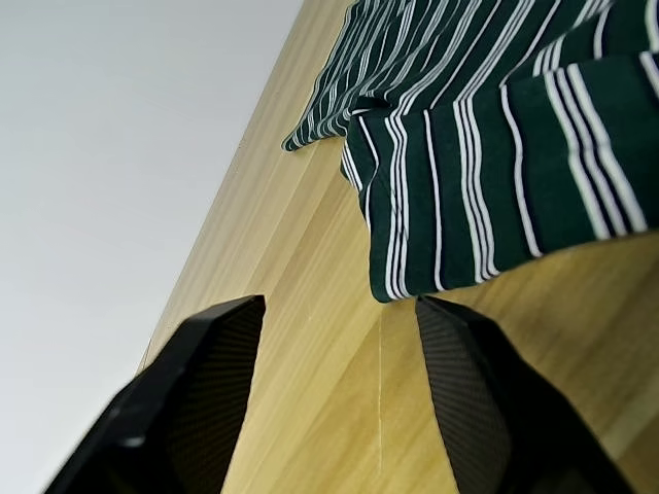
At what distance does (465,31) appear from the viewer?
17.5cm

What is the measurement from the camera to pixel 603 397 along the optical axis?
0.090 m

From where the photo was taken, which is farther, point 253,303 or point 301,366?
point 301,366

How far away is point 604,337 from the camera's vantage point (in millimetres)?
94

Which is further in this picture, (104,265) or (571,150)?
(104,265)

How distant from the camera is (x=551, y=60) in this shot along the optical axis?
0.389ft

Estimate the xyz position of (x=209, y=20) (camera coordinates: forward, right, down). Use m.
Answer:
(0.566, -0.230, -0.449)

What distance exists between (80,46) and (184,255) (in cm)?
40.0

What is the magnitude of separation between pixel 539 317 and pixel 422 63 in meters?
0.175

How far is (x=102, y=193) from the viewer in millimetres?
602

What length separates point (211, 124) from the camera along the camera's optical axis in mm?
633

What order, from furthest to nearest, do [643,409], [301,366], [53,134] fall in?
[53,134]
[301,366]
[643,409]

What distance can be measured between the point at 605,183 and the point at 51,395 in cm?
98.8

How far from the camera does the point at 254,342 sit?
0.095m

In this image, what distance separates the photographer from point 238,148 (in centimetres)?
64.9

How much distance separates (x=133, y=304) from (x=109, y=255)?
12.1 centimetres

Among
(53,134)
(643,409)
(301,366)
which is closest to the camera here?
(643,409)

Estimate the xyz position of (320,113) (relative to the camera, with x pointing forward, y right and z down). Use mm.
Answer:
(317, -15, -156)

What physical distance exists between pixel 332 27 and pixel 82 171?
0.511 meters

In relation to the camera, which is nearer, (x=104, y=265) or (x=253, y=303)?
(x=253, y=303)

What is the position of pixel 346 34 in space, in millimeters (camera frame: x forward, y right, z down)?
(345, 12, -256)

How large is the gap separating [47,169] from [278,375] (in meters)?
0.624

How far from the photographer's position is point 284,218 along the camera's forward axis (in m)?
0.318
